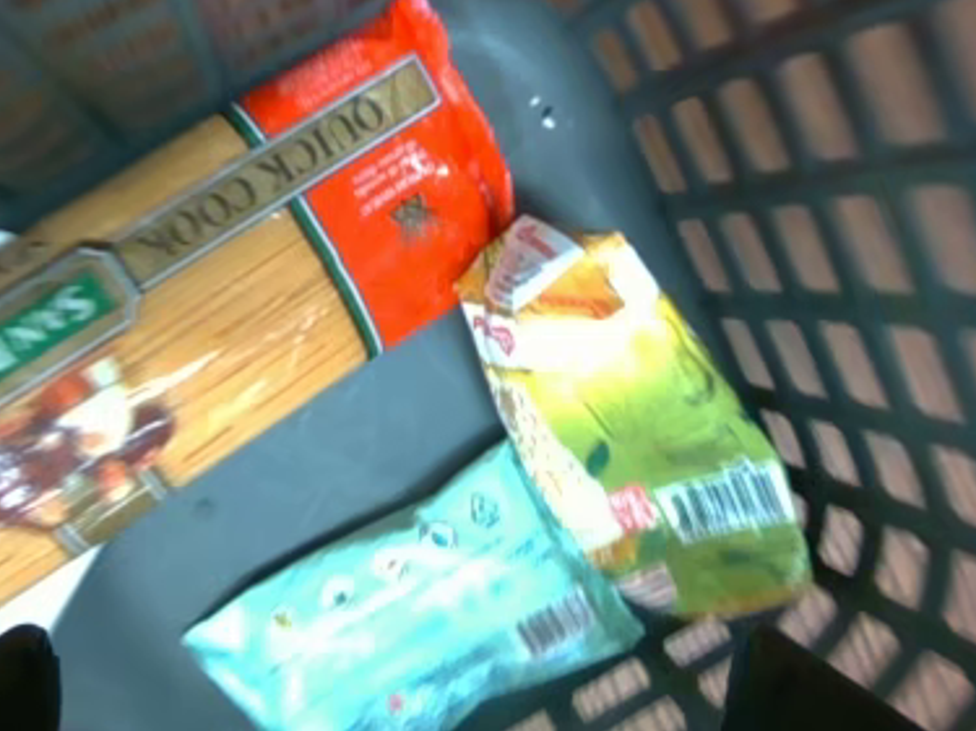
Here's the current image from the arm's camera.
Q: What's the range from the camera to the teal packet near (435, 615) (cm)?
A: 27.6 centimetres.
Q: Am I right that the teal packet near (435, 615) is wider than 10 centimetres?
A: No.
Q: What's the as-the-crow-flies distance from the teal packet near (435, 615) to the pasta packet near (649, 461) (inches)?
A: 3.3 inches.
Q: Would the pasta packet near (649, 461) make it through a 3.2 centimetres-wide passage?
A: No.
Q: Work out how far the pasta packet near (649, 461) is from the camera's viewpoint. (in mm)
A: 258 millimetres.
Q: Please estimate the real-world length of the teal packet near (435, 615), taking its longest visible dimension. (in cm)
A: 12.1 centimetres.
